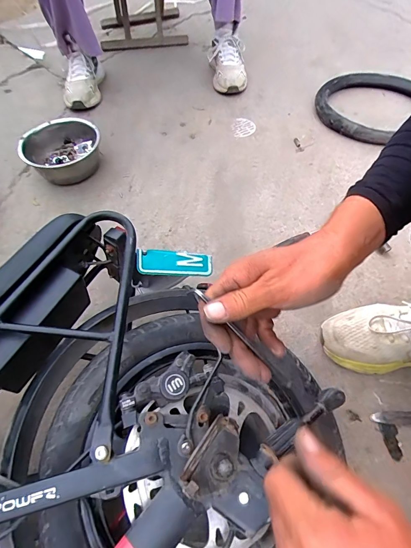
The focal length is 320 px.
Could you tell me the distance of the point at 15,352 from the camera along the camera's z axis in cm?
34.2

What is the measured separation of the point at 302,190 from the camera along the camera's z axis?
75.1 cm

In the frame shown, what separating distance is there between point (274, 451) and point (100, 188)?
64.5 cm

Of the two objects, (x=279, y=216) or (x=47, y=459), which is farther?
(x=279, y=216)

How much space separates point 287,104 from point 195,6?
76.0cm

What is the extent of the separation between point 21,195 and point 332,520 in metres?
0.805

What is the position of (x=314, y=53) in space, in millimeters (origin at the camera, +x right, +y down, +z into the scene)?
(383, -772, 1132)

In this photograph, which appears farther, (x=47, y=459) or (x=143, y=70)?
(x=143, y=70)

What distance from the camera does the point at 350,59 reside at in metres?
1.085

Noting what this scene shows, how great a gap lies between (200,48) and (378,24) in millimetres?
718

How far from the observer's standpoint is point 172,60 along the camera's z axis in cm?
112.8

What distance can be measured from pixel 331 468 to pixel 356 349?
320mm

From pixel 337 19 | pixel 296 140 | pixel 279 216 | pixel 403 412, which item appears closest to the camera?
pixel 403 412

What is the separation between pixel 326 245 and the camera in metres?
0.266

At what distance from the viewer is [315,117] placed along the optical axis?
91.2cm

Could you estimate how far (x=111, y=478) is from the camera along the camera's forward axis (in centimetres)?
28.7

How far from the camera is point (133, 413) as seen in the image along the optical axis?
0.321m

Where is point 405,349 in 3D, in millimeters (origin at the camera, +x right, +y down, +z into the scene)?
(288, 109, 466)

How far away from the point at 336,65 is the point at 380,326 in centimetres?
98.1

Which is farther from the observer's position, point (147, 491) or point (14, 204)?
point (14, 204)

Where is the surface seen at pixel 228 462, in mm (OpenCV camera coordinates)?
(20, 169, 290)

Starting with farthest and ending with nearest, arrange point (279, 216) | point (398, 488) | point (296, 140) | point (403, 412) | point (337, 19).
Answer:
1. point (337, 19)
2. point (296, 140)
3. point (279, 216)
4. point (403, 412)
5. point (398, 488)

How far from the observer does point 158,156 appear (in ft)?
2.662
